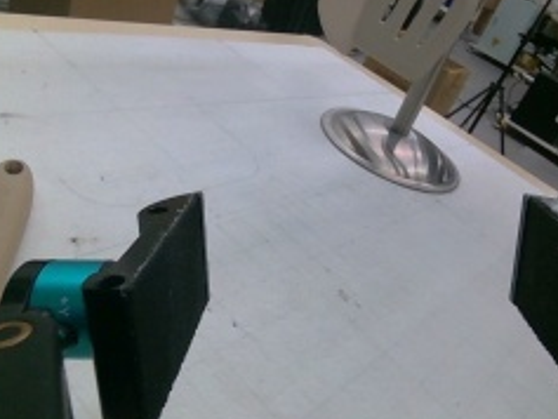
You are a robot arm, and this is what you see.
How far is point 542,45 from where the picture was taken?
About 132.2 in.
Please identify which of point 422,403 and point 137,288 is nearest the camera.
Point 137,288.
I'd like the distance from the camera to point 427,408.
About 9.6 in.
Kindly provide the distance between point 427,408 and point 137,288.
About 8.4 in.
Need depth of point 170,180 from the camera.
About 12.8 in.
I need to know which is nearer the camera, point 210,140 or point 55,243.
Point 55,243.
